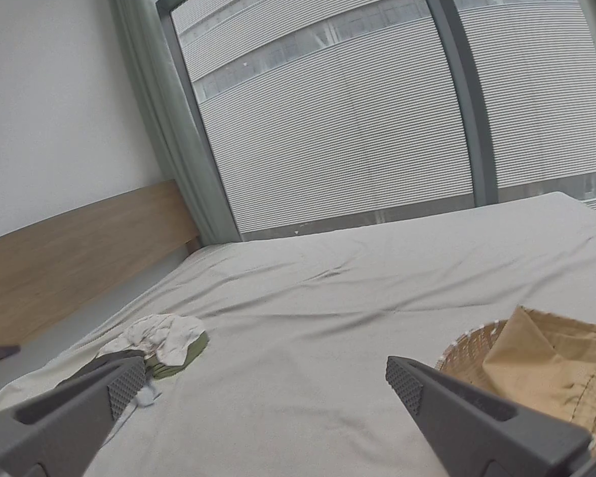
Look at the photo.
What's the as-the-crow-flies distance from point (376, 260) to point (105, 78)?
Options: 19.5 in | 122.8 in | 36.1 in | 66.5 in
66.5 in

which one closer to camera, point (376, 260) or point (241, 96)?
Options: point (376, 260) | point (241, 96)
point (376, 260)

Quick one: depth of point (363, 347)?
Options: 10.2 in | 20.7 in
20.7 in

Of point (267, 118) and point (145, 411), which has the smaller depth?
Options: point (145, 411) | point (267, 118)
point (145, 411)

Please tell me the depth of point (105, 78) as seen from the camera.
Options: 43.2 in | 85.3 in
43.2 in

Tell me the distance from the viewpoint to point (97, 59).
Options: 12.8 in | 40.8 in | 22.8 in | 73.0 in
40.8 in

